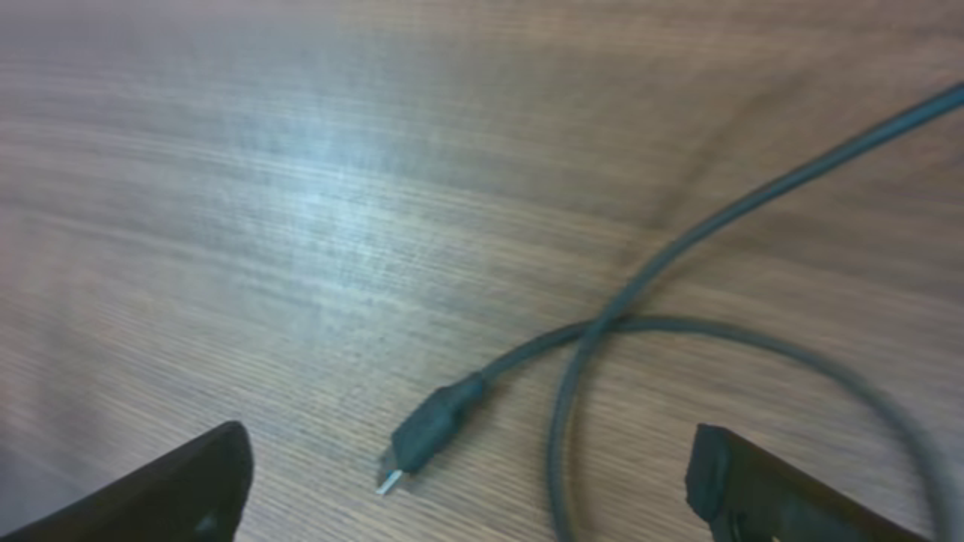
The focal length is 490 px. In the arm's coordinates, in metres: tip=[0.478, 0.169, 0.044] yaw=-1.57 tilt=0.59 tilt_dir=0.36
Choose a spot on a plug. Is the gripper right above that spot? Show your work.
Plug: pixel (430, 428)
Going straight down, the gripper lands at: (518, 405)
Gap right in the picture ~ -0.028 m
Gap up in the picture ~ -0.008 m
Picture right, in the arm's axes = (cos(yaw), sin(yaw)) = (cos(-1.57), sin(-1.57)) = (0.001, -1.000)
Picture up, in the arm's axes = (-sin(yaw), cos(yaw)) = (1.000, 0.001)
Move = gap right * picture right + gap up * picture up = -0.028 * (0.001, -1.000) + (-0.008) * (1.000, 0.001) = (-0.008, 0.028) m
New position = tip + move = (0.478, 0.169) + (-0.008, 0.028) = (0.470, 0.197) m
Length of the move = sqrt((-0.008)**2 + 0.028**2) = 0.029 m
Lined up (within 0.02 m)? 0.029 >= 0.02, so no
